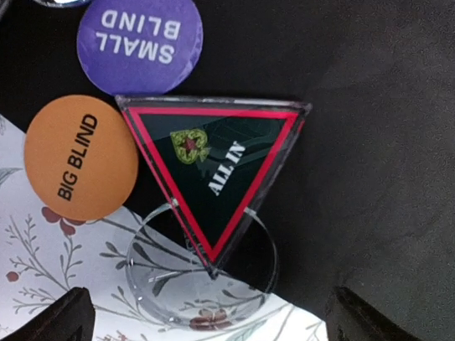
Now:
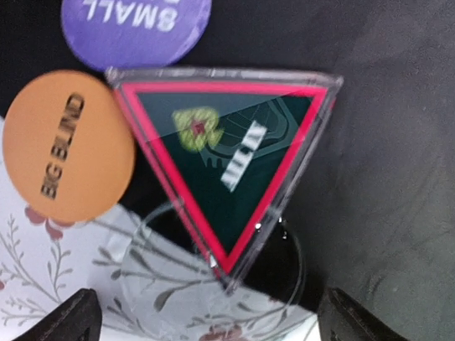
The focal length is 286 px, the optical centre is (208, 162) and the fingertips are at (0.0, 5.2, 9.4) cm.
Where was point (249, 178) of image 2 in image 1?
[231, 184]
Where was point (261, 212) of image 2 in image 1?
[241, 212]
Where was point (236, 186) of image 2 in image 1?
[221, 191]
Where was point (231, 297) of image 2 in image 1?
[216, 285]
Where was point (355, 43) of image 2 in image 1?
[325, 72]
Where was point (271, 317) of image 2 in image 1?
[251, 303]
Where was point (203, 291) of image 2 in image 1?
[193, 279]
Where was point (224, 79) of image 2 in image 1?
[212, 104]
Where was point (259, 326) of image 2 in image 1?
[241, 310]
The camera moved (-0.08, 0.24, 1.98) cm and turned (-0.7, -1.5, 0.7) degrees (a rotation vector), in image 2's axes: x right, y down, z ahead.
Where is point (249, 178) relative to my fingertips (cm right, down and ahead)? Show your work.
In image 1: (231, 184)
Lens distortion: small
Corrected for the turn = (231, 184) rotated by (0.7, 1.5, -0.7) degrees = (239, 180)
Disparity in x = 239 - 249 = -10 px
Pixels from centre = 239 - 208 = 31 px
Depth = (focal length * move right - pixels from centre * move ahead) / disparity = (286 * (-0.08) - 31 * 1.98) / (-10) = (-22.88 - 61.38) / (-10) = -84.26 / (-10) = 8.4 cm
Right of the camera = (x - centre x) * depth / focal length = (249 - 208) * 8.4 / 286 = 1.2 cm
Down from the camera = (y - centre y) * depth / focal length = (178 - 162) * 8.4 / 286 = 0.5 cm
From the fingertips = (right, down, depth) - fingertips = (1.2, 0.5, 8.4) - (0.0, 5.2, 9.4) = (1.2, -4.7, -1.0) cm
Between the fingers? no
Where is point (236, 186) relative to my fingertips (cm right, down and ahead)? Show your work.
In image 1: (221, 191)
Lens distortion: small
Corrected for the turn = (221, 191) rotated by (0.7, 1.5, -0.7) degrees = (229, 187)
Disparity in x = 229 - 236 = -7 px, too small to triangulate
Estimated depth ≈ 7.6 cm
Right of the camera = (x - centre x) * depth / focal length = (236 - 208) * 7.6 / 286 = 0.7 cm
Down from the camera = (y - centre y) * depth / focal length = (186 - 162) * 7.6 / 286 = 0.6 cm
From the fingertips = (right, down, depth) - fingertips = (0.7, 0.6, 7.6) - (0.0, 5.2, 9.4) = (0.7, -4.6, -1.8) cm
Between the fingers? no
